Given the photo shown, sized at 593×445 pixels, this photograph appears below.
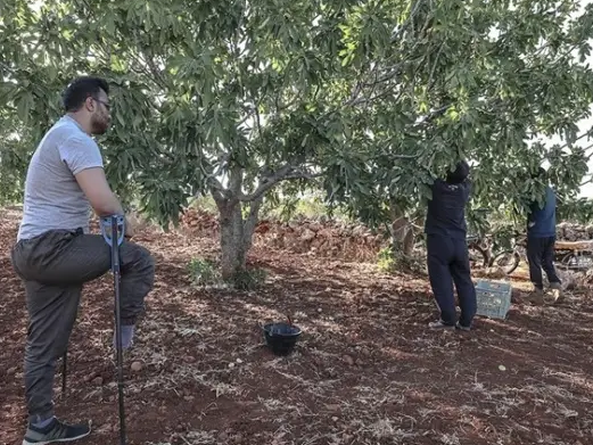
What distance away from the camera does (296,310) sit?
4.70 m

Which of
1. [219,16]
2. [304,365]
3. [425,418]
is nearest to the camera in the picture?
[425,418]

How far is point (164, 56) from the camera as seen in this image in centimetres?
404

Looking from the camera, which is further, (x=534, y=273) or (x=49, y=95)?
(x=534, y=273)

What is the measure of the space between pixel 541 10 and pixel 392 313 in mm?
3299

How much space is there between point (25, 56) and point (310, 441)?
2.69 meters

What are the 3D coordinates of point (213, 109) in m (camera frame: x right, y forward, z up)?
(-0.55, 3.31, 0.74)

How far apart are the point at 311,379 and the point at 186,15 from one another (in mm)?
2647

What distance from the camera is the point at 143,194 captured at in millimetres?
3391

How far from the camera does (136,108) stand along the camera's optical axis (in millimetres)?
3086

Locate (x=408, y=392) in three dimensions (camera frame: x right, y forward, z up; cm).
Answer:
(64, 300, -99)

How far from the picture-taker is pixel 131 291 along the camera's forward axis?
2.42 metres

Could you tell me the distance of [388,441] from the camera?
8.02 ft

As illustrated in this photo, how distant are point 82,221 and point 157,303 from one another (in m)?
2.58

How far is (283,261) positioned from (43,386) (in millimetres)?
5516

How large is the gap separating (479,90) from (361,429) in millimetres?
3157

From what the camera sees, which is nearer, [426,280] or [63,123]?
[63,123]

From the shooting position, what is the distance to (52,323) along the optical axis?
2.23 meters

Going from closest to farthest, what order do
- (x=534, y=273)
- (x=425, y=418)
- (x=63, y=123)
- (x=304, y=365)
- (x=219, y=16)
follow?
(x=63, y=123)
(x=425, y=418)
(x=304, y=365)
(x=219, y=16)
(x=534, y=273)

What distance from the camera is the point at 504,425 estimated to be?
2653 millimetres

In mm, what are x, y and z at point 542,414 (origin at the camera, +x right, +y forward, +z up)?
(1308, 2813, -1030)

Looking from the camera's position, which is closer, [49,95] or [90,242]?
[90,242]

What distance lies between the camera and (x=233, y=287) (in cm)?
537
